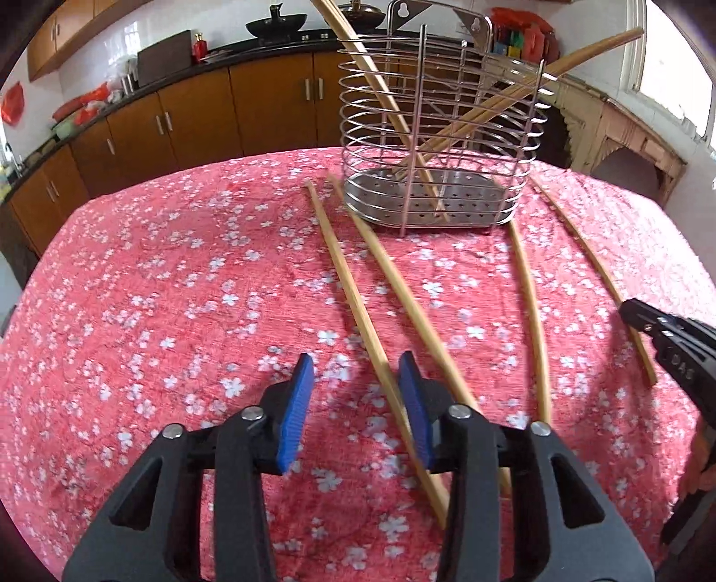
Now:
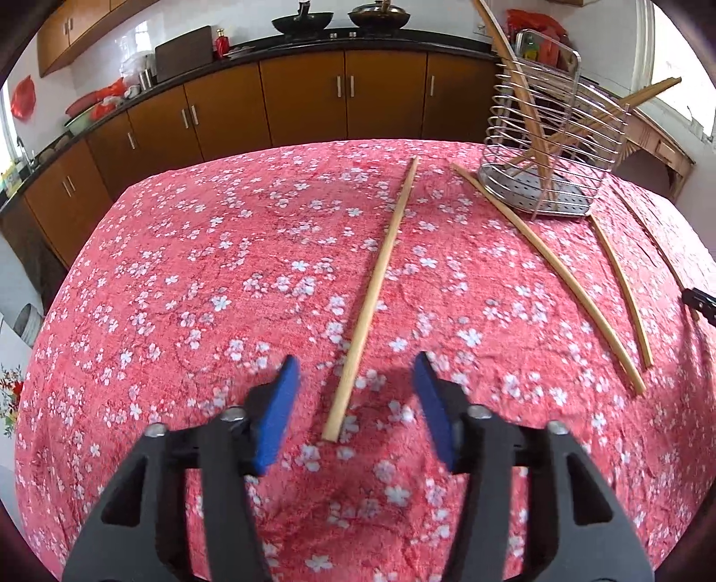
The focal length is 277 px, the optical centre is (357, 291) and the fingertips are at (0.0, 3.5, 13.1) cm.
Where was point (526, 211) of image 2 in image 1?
[392, 226]
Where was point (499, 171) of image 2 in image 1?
[377, 178]
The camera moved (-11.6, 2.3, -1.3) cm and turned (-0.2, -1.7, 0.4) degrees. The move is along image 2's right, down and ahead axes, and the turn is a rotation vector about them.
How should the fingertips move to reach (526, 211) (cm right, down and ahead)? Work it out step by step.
In image 1: (392, 226)
Lens distortion: too large to triangulate
Depth by eye ≈ 19.6 cm
Right of the camera ≈ 14.3 cm
Down from the camera ≈ -6.8 cm
From the fingertips = (right, down, depth) - fingertips = (14.3, -6.8, 19.6) - (0.0, 3.5, 13.1) = (14.3, -10.3, 6.5) cm
If I closed now, would that point be between the fingertips? no
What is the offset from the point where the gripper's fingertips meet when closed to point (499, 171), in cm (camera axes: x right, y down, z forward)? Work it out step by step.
In image 1: (377, 178)
Lens distortion: too large to triangulate
Depth by eye ≈ 22.2 cm
Right of the camera ≈ 13.6 cm
Down from the camera ≈ -11.4 cm
From the fingertips = (right, down, depth) - fingertips = (13.6, -11.4, 22.2) - (0.0, 3.5, 13.1) = (13.6, -14.9, 9.1) cm
If I closed now, would that point be between the fingertips? no
